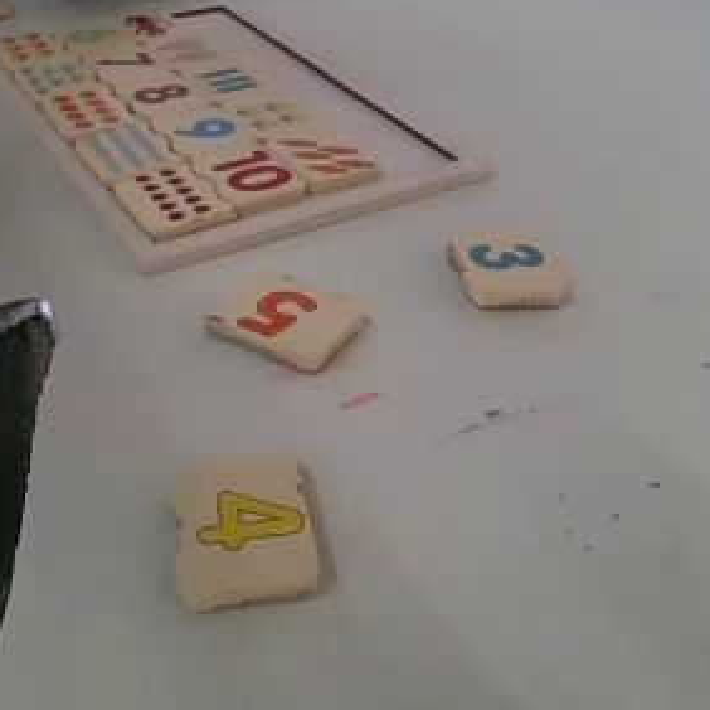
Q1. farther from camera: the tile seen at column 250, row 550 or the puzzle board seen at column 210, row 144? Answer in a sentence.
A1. It would be the puzzle board.

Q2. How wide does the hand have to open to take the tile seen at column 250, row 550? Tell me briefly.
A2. Maybe 26mm.

